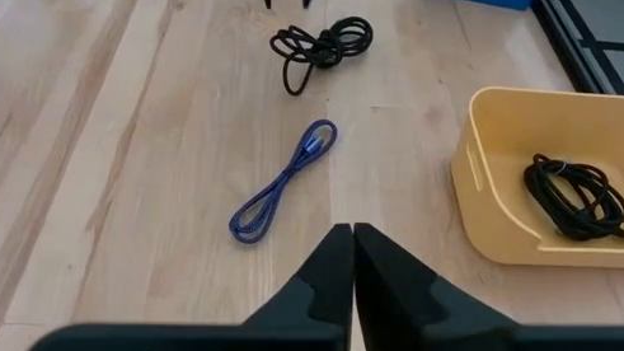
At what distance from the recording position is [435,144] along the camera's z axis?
41.6 cm

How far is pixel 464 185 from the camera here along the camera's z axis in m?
0.351

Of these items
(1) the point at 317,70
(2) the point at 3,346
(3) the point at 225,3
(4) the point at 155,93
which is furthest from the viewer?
(3) the point at 225,3

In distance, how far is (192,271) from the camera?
0.317 meters

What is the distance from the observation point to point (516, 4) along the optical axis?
56.7 centimetres

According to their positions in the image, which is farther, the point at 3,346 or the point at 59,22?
the point at 59,22

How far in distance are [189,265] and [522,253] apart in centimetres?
25.4

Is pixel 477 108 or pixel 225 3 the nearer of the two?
pixel 477 108

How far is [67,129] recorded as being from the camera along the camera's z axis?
38.3 centimetres

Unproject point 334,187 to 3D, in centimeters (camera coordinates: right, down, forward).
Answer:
(2.1, 1.1, 37.4)

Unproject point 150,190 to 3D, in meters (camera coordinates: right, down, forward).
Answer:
(-0.139, 0.013, 0.355)

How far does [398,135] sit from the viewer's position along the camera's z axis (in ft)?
1.372

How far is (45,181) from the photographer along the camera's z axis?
350 mm

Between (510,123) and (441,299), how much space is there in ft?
1.196

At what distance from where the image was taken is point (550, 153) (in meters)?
0.411

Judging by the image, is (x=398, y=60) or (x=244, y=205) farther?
(x=398, y=60)

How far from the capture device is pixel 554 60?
516 millimetres

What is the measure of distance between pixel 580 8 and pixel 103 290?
2.515 meters

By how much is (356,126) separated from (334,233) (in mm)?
330

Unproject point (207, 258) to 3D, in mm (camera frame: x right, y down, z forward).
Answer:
(-82, 65, 324)

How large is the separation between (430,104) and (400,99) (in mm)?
32

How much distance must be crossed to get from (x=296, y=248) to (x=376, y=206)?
0.083 meters

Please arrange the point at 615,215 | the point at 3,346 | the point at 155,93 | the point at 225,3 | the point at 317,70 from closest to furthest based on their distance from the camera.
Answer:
the point at 3,346 < the point at 615,215 < the point at 155,93 < the point at 317,70 < the point at 225,3
